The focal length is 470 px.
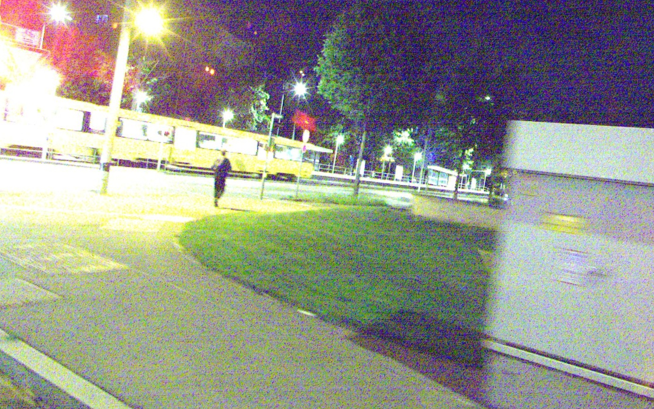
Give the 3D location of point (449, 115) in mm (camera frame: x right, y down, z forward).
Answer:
(10195, -7101, 37710)

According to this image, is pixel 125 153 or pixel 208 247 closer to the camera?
pixel 208 247

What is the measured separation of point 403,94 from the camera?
23589 mm

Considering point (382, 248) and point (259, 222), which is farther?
point (259, 222)

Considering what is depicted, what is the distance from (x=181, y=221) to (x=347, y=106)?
16.1 metres

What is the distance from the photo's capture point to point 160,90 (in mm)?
50609

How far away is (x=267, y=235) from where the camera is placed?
7987 mm

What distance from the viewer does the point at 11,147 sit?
86.0 ft

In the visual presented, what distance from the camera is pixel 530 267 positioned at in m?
3.01

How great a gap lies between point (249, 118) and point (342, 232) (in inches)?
2056

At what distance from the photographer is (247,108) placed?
57057mm

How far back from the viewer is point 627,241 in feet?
8.91

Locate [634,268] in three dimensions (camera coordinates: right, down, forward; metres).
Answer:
(1.85, 0.37, 2.66)

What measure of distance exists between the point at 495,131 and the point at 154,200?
27163 mm

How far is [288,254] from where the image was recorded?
267 inches

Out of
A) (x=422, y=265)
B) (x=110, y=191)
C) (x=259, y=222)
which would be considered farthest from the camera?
(x=110, y=191)

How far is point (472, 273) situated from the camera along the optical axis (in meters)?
5.93

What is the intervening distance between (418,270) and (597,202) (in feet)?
11.1

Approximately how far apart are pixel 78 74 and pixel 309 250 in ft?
171

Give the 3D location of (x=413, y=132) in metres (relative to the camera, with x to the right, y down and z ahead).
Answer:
(5.24, -4.16, 27.57)

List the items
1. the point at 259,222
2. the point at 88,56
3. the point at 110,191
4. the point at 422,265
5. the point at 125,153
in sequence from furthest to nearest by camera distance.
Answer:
1. the point at 88,56
2. the point at 125,153
3. the point at 110,191
4. the point at 259,222
5. the point at 422,265

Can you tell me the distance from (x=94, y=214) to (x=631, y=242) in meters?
10.2

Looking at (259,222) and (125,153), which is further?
(125,153)
